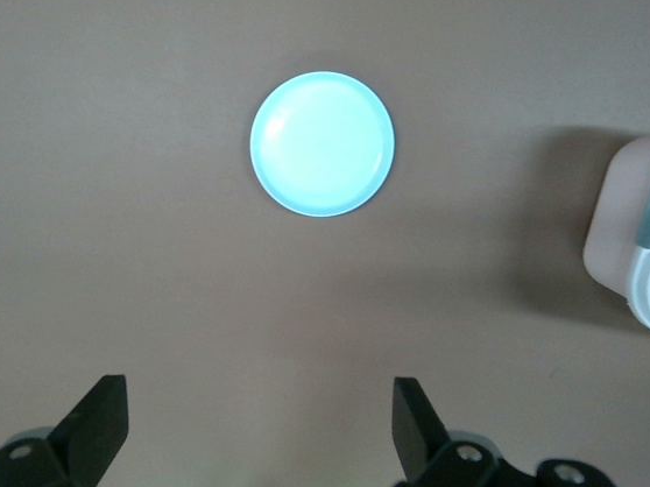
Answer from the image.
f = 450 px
object width the glossy blue plate at pixel (322, 133) - 0.186 m.
camera-to-glossy blue plate at pixel (322, 133) distance - 0.594 m.
